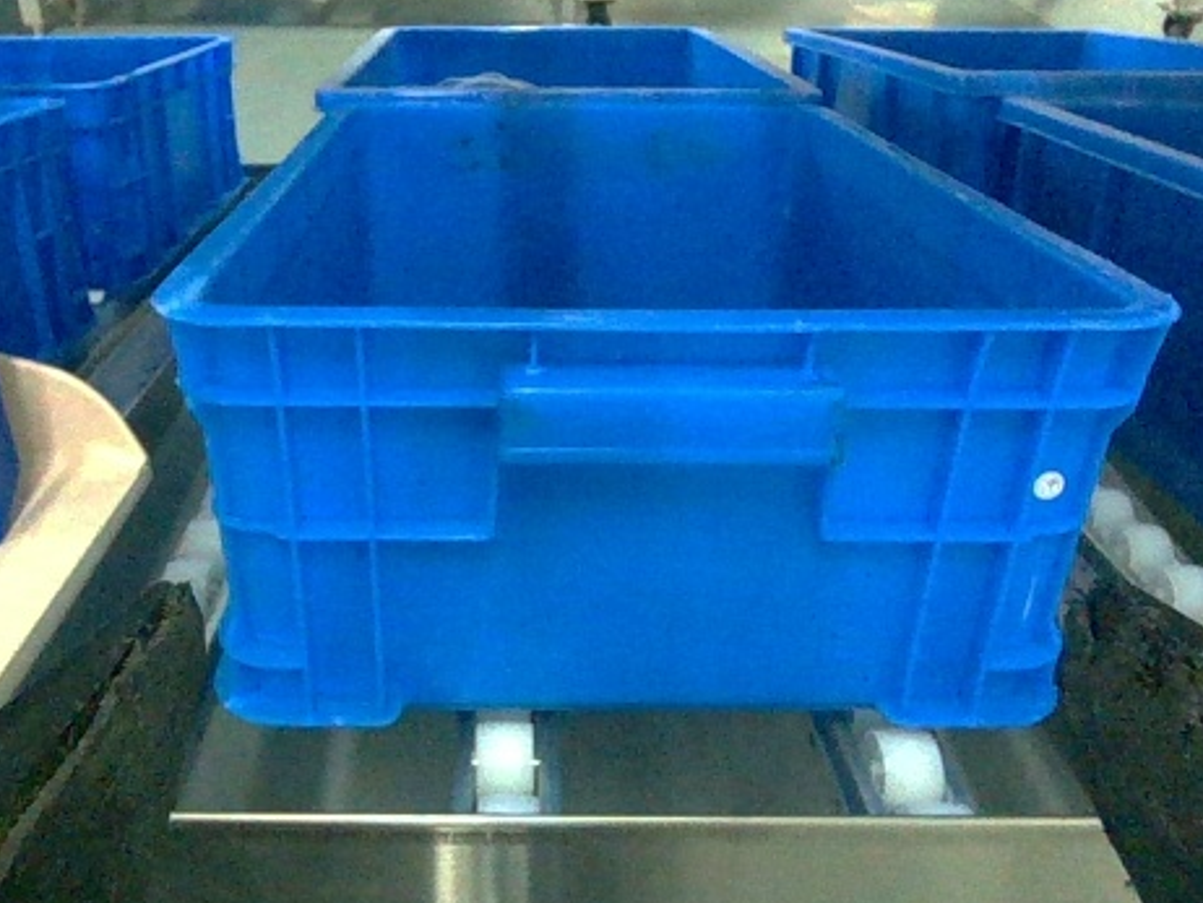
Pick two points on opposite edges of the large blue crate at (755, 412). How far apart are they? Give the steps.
True size ≈ 29.6 cm
Edge pixels: (196, 412), (1128, 412)
Size in pixels = 1128 − 196 = 932 px
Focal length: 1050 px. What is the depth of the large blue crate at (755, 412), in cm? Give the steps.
Depth = focal length × true size ÷ size in pixels = 1050 × 29.6 ÷ 932 = 33.3 cm
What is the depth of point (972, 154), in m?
0.75
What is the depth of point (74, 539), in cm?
31.6
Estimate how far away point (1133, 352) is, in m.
0.32
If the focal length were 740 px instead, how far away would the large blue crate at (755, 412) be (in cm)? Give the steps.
Depth = focal length × true size ÷ size in pixels = 740 × 29.6 ÷ 932 = 23.5 cm
